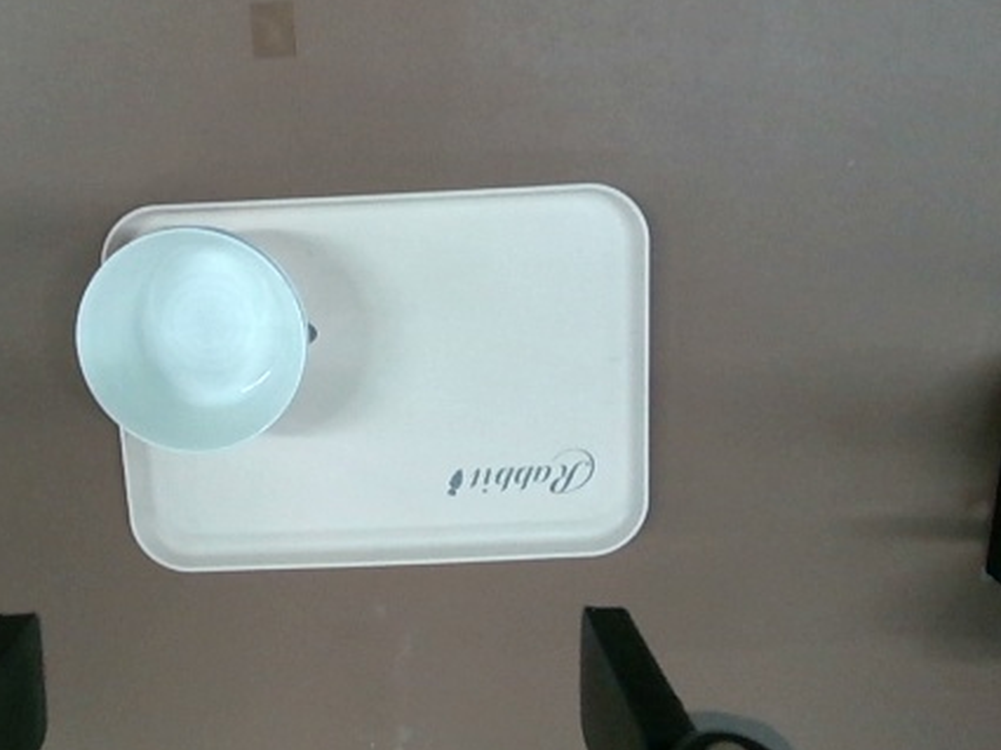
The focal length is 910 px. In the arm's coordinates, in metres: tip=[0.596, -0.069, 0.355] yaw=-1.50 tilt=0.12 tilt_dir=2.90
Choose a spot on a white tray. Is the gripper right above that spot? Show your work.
White tray: at (464, 424)
Where the gripper would land: (378, 266)
Gap right in the image ≈ 0.048 m
Gap up in the image ≈ -0.095 m
Image right, in the arm's axes = (cos(yaw), sin(yaw)) = (cos(-1.50), sin(-1.50)) = (0.071, -0.997)
Image up, in the arm's axes = (-sin(yaw), cos(yaw)) = (0.997, 0.071)
Move = gap right * image right + gap up * image up = 0.048 * (0.071, -0.997) + (-0.095) * (0.997, 0.071) = (-0.091, -0.055) m
New position = tip + move = (0.596, -0.069) + (-0.091, -0.055) = (0.505, -0.124) m
Distance to move = sqrt((-0.091)^2 + (-0.055)^2) = 0.106 m
Lined up (within 0.02 m)? 0.106 >= 0.02, so no
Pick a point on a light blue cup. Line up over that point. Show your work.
Light blue cup: at (191, 330)
Where the gripper would land: (378, 266)
Gap right in the image ≈ -0.106 m
Gap up in the image ≈ -0.032 m
Image right, in the arm's axes = (cos(yaw), sin(yaw)) = (cos(-1.50), sin(-1.50)) = (0.071, -0.997)
Image up, in the arm's axes = (-sin(yaw), cos(yaw)) = (0.997, 0.071)
Move = gap right * image right + gap up * image up = -0.106 * (0.071, -0.997) + (-0.032) * (0.997, 0.071) = (-0.039, 0.103) m
New position = tip + move = (0.596, -0.069) + (-0.039, 0.103) = (0.557, 0.034) m
Distance to move = sqrt((-0.039)^2 + 0.103^2) = 0.110 m
Lined up before moving (within 0.02 m)? 0.110 >= 0.02, so no
